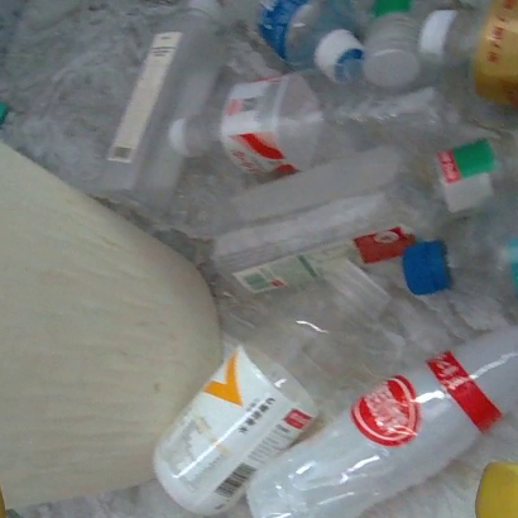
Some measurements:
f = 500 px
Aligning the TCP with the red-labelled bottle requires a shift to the right.
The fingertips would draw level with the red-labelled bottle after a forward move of 13 cm.
